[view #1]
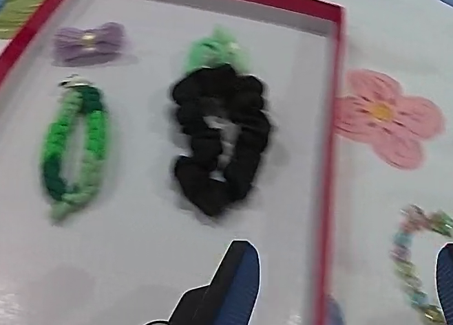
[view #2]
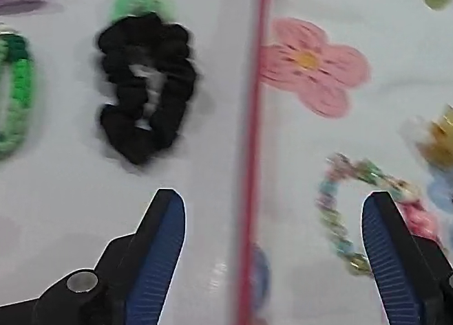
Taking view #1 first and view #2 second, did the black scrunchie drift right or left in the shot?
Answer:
left
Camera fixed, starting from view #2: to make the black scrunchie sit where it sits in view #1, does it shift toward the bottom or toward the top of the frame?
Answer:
toward the bottom
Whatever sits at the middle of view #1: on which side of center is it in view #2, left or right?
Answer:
left
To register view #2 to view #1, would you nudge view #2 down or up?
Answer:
down
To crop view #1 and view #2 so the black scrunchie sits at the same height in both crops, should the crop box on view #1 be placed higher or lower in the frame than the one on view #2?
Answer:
lower
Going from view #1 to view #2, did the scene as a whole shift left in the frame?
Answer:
yes
